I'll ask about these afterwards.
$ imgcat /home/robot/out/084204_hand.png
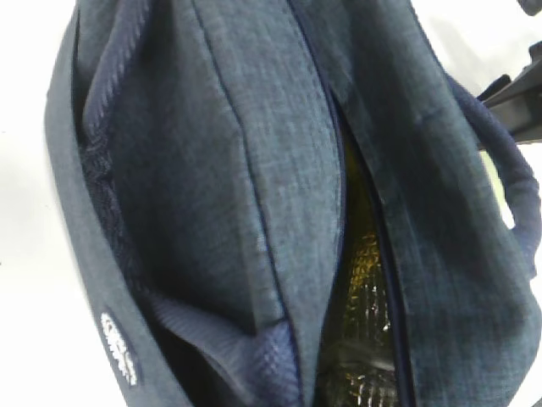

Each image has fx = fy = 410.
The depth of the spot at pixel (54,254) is 27 centimetres.
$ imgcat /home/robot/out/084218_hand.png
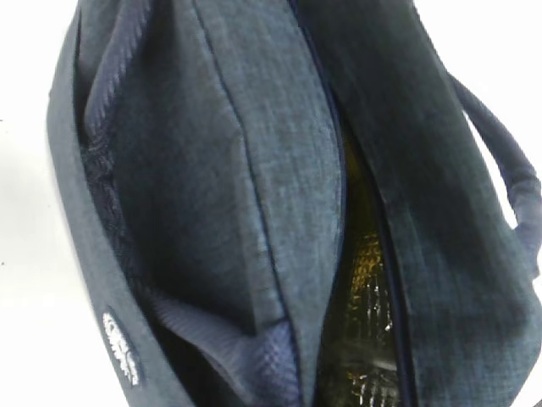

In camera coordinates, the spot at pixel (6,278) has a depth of 26 centimetres.
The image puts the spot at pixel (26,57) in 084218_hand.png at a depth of 27 centimetres.
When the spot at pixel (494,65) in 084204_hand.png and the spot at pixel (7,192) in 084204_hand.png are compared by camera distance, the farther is the spot at pixel (494,65) in 084204_hand.png.
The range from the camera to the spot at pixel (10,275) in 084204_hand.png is 26 centimetres.
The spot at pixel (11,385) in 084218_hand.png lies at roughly 25 centimetres from the camera.
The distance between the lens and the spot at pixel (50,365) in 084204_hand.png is 26 centimetres.
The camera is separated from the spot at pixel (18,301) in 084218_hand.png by 26 centimetres.
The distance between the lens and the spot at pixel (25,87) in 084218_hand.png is 27 centimetres.
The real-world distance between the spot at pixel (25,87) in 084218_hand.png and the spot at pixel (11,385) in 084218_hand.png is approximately 19 centimetres.
